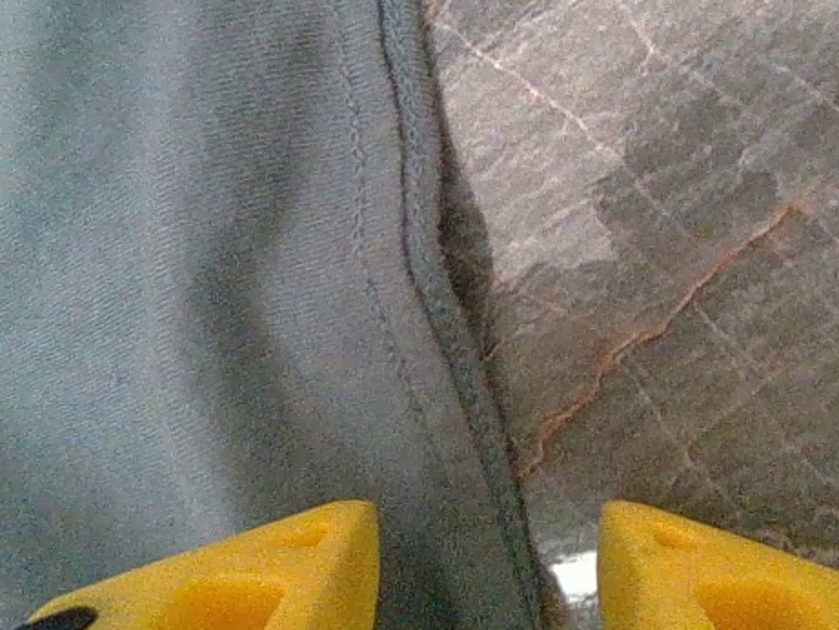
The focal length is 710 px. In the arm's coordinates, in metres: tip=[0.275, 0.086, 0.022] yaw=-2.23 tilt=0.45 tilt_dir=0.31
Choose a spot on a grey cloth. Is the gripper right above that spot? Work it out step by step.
Grey cloth: pixel (182, 335)
Where the gripper would land: (507, 511)
Offset right in the picture ~ -0.051 m
Offset up in the picture ~ 0.021 m
Picture right, in the arm's axes = (cos(yaw), sin(yaw)) = (cos(-2.23), sin(-2.23)) = (-0.612, -0.790)
Picture up, in the arm's axes = (-sin(yaw), cos(yaw)) = (0.790, -0.612)
Move = offset right * picture right + offset up * picture up = -0.051 * (-0.612, -0.790) + 0.021 * (0.790, -0.612) = (0.048, 0.027) m
New position = tip + move = (0.275, 0.086) + (0.048, 0.027) = (0.323, 0.113) m
Length of the move = sqrt(0.048**2 + 0.027**2) = 0.055 m
Lined up (within 0.02 m)? 0.055 >= 0.02, so no
